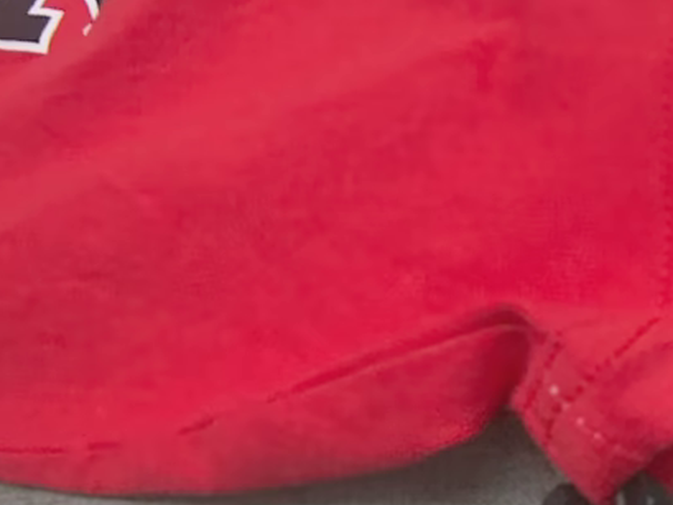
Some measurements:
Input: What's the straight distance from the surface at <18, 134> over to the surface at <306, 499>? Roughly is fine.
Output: approximately 11 cm
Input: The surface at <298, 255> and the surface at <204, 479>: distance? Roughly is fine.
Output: approximately 4 cm
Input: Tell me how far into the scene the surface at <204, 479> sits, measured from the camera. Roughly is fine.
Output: approximately 14 cm
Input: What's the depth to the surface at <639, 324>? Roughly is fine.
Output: approximately 11 cm
